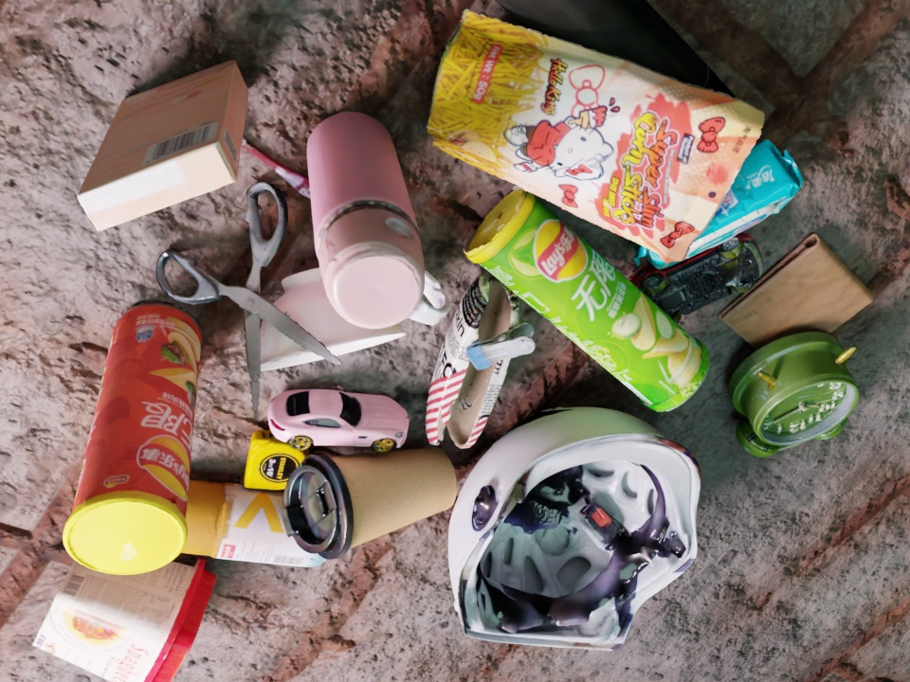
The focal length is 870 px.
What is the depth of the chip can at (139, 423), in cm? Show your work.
Edges: (180, 310), (113, 575)
Physical size across the line of sight ~ 19.5 cm
Apparent size = sqrt((180 - 113)**2 + (575 - 310)**2) = 273 px
Distance from the camera = focal length * physical size / apparent size = 870 * 19.5 / 273 = 62.1 cm
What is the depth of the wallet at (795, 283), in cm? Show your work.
Edges: (749, 344), (842, 262)
Physical size across the line of sight ~ 11.6 cm
Apparent size = sqrt((842 - 749)**2 + (344 - 262)**2) = 124 px
Distance from the camera = focal length * physical size / apparent size = 870 * 11.6 / 124 = 81.4 cm
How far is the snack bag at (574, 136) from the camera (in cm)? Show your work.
Edges: (444, 53), (728, 192)
Physical size across the line of sight ~ 21.6 cm
Apparent size = sqrt((728 - 444)**2 + (192 - 53)**2) = 316 px
Distance from the camera = focal length * physical size / apparent size = 870 * 21.6 / 316 = 59.5 cm
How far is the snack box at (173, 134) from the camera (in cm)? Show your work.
Edges: (81, 184), (244, 126)
Physical size across the line of sight ~ 10.7 cm
Apparent size = sqrt((244 - 81)**2 + (184 - 126)**2) = 173 px
Distance from the camera = focal length * physical size / apparent size = 870 * 10.7 / 173 = 53.8 cm
